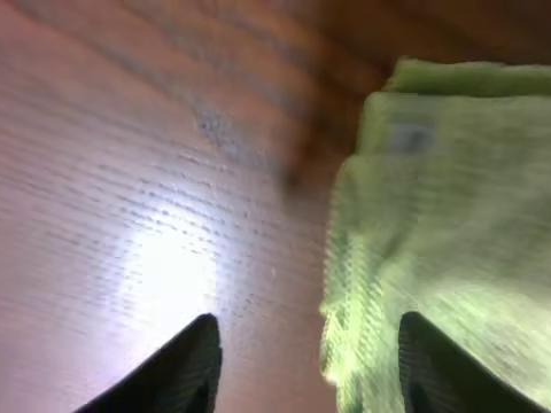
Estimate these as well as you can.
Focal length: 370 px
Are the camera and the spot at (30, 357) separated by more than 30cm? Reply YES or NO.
NO
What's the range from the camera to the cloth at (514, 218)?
10.9cm
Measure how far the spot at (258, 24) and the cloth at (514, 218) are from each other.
9.7cm
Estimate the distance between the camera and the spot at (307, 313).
14.8cm
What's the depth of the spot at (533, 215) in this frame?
10.7cm
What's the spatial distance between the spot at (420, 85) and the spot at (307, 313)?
9.4cm
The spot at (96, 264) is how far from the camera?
14.5cm
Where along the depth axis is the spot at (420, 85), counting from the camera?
10.9cm
